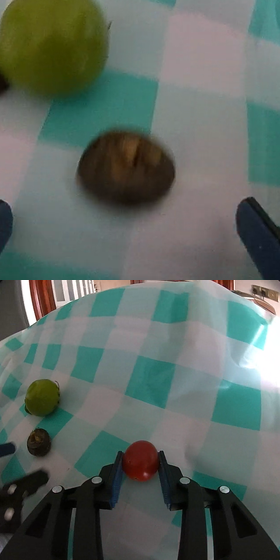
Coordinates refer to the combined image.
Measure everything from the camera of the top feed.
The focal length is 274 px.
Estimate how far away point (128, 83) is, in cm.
15.4
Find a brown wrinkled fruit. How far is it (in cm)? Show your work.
Location: (126, 173)
Edge pixels: (80, 160), (175, 178)
Span in the image = √((175 - 80)² + (178 - 160)²) = 97 px
Actual span ≈ 4.2 cm
Depth = focal length × actual span / span in the image = 274 × 4.2 / 97 = 11.9 cm
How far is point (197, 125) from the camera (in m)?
0.14
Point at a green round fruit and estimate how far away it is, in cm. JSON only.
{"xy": [51, 39], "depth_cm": 10.9}
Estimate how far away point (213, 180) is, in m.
0.13
